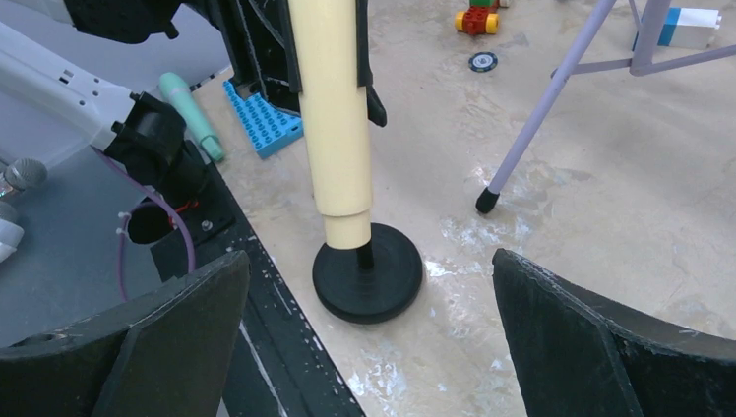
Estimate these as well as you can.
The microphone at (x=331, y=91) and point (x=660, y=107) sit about 46.1 centimetres from each other.
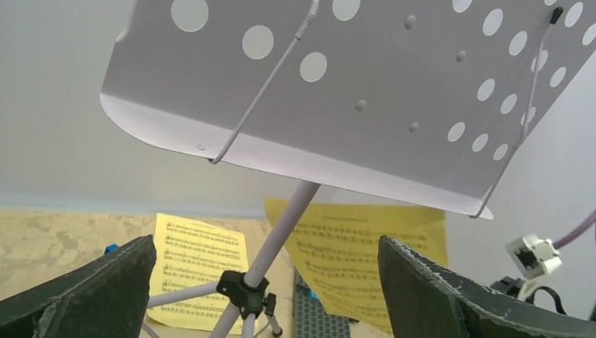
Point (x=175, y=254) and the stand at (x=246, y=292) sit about 38.5 centimetres from each other.
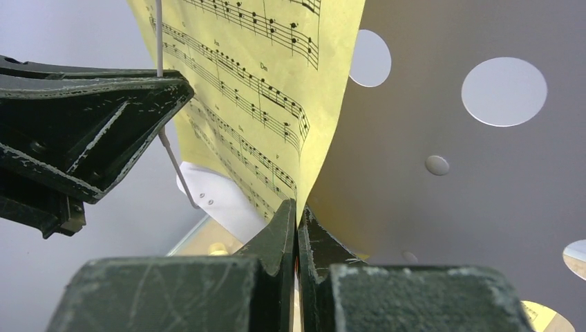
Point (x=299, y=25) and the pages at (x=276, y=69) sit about 2.3 centimetres from each other.
